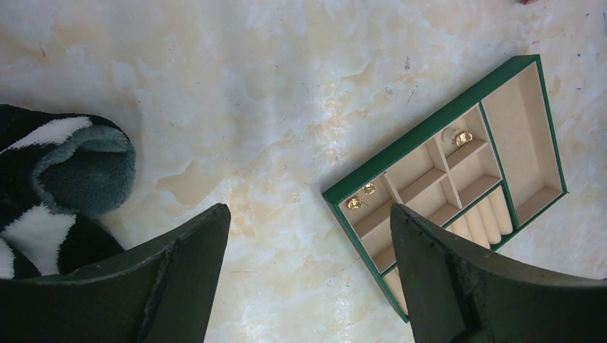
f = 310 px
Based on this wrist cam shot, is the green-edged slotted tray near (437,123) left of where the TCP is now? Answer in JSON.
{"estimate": false}
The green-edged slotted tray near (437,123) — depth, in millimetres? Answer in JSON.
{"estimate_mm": 250}
